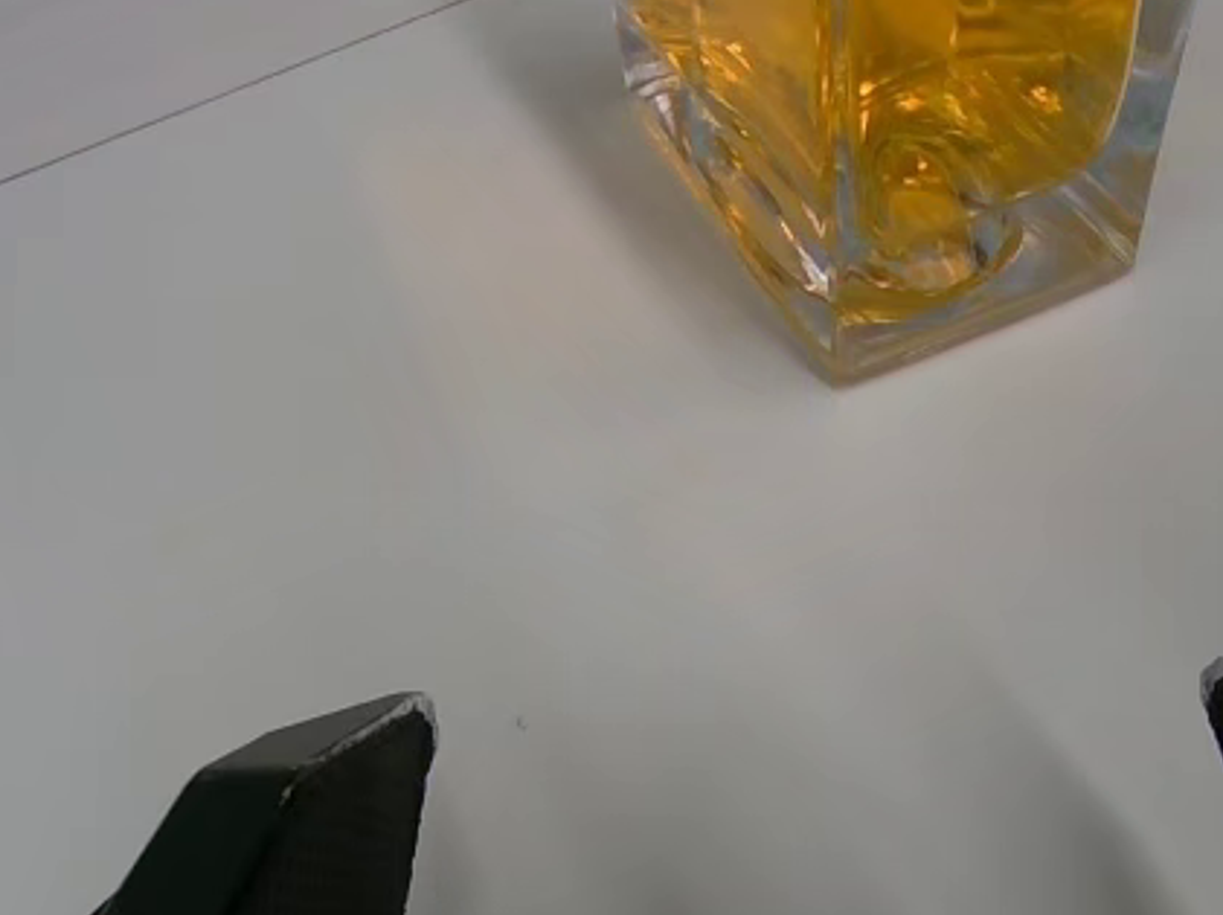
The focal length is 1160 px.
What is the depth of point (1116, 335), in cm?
16.2
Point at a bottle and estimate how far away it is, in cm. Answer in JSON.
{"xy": [867, 181], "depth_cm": 14.5}
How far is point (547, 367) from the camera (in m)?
0.171
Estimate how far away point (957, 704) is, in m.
0.132
